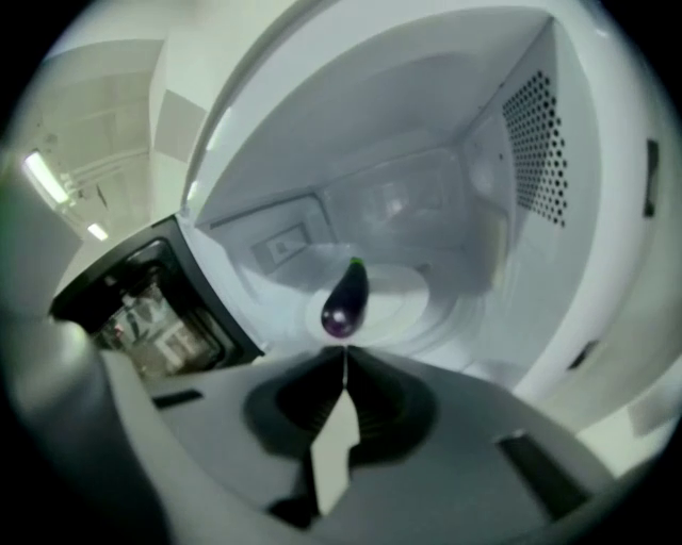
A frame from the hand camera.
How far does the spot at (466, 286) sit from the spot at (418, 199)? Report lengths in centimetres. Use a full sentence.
Going straight from the spot at (418, 199) to the spot at (466, 286) covers 17.1 centimetres.

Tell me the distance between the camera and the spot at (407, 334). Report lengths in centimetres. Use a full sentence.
From the viewpoint of this photo, the spot at (407, 334) is 14.0 centimetres away.

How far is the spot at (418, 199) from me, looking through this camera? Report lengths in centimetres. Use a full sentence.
Looking through the camera, the spot at (418, 199) is about 25.5 centimetres away.

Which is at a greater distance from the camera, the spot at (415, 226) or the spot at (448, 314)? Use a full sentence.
Between the spot at (415, 226) and the spot at (448, 314), the greater distance from the camera belongs to the spot at (415, 226).

